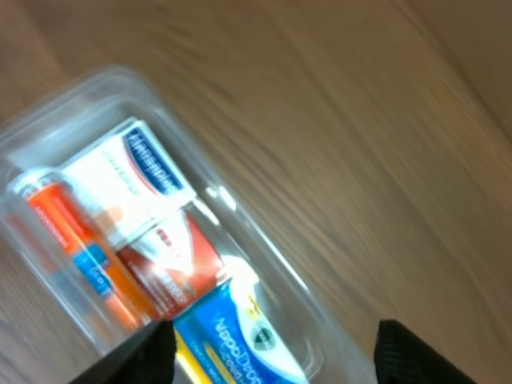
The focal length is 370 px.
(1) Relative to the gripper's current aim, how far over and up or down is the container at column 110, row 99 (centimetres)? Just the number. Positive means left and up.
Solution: 12.1, 2.8
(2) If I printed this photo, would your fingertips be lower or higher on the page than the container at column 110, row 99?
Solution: lower
